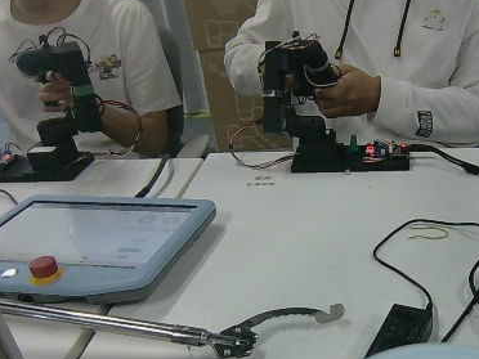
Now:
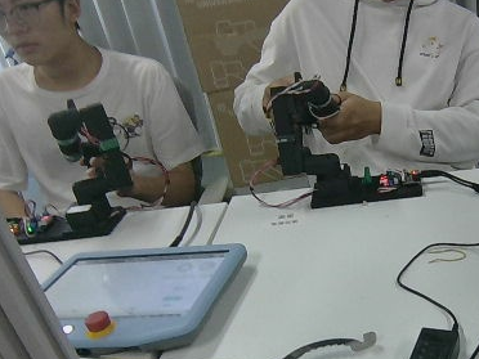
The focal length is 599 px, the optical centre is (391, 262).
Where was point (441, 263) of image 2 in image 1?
[421, 239]
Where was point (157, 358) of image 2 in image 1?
[106, 311]
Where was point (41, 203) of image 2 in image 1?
[4, 142]
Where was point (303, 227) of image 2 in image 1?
[280, 190]
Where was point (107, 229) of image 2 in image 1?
[71, 174]
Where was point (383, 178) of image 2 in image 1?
[369, 147]
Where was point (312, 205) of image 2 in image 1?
[292, 169]
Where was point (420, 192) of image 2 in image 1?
[407, 166]
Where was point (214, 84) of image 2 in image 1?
[207, 43]
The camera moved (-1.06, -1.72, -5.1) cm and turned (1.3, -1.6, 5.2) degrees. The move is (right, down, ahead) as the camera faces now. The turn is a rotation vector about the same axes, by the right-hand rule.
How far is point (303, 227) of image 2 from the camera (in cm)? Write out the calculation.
In image 1: (280, 190)
Lens distortion: small
With the camera's turn undone = (280, 190) rotated by (-1.3, 1.6, -5.2) degrees = (292, 214)
Shift in y = 214 - 227 = -13 px
Pixels from centre = 214 - 262 = -48 px
Depth = (focal length × move down - pixels from centre × move ahead) / shift = (599 × (-1.72) - (-48) × (-5.1)) / (-13) = (-1030.28 - 244.8) / (-13) = -1275.08 / (-13) = 98.1 cm
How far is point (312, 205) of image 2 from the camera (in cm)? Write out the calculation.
In image 1: (292, 169)
Lens distortion: small
With the camera's turn undone = (292, 169) rotated by (-1.3, 1.6, -5.2) degrees = (302, 192)
Shift in y = 192 - 205 = -13 px
Pixels from centre = 192 - 262 = -70 px
Depth = (focal length × move down - pixels from centre × move ahead) / shift = (599 × (-1.72) - (-70) × (-5.1)) / (-13) = (-1030.28 - 357) / (-13) = -1387.28 / (-13) = 106.7 cm
